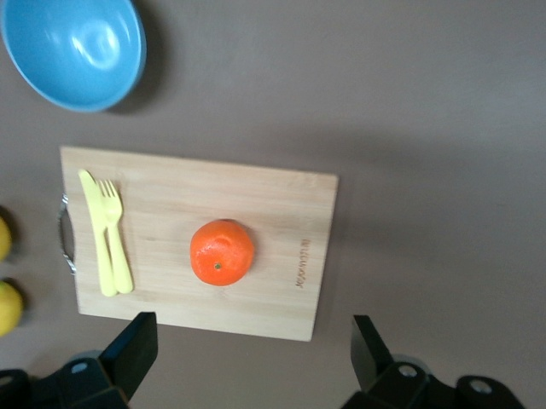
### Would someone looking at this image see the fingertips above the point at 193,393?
Yes.

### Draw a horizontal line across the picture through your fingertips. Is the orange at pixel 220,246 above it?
Yes.

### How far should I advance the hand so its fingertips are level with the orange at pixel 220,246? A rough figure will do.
Close to 20 cm.

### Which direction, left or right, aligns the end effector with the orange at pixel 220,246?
Pretty sure it's left.

